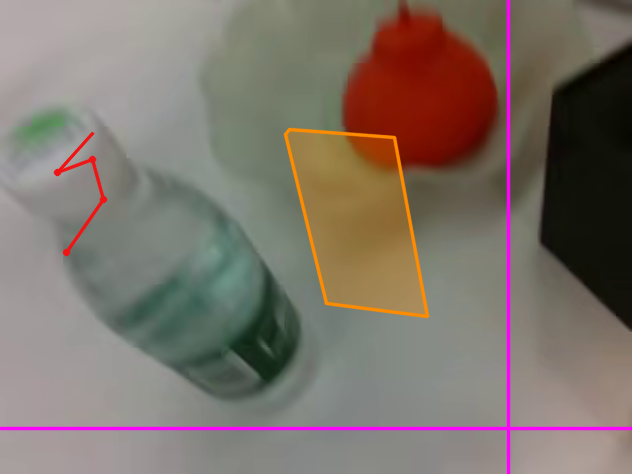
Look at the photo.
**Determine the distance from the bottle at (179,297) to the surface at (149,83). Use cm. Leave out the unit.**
31.4

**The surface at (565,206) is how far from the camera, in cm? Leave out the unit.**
25.5

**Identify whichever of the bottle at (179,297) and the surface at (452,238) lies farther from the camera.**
surface at (452,238)

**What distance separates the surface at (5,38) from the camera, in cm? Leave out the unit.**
56.4

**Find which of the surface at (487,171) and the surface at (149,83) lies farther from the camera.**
surface at (149,83)

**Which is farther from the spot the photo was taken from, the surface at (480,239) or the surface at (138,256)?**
surface at (480,239)

